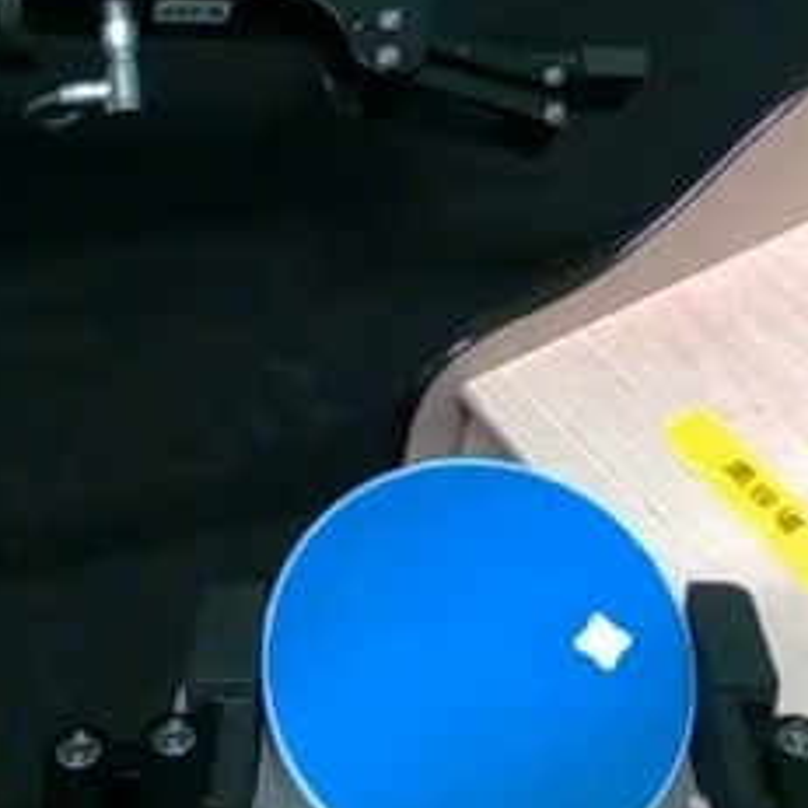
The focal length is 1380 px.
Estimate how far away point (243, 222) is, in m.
0.445
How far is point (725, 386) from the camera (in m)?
0.306
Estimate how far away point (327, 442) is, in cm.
38.3
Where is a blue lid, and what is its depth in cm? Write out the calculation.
Position in the image: (477, 655)
Edge pixels: (267, 671), (690, 671)
Size in pixels = 690 - 267 = 423 px
Actual size ≈ 4.7 cm
Distance from the camera = focal length * actual size / size in pixels = 1380 * 4.7 / 423 = 15.3 cm
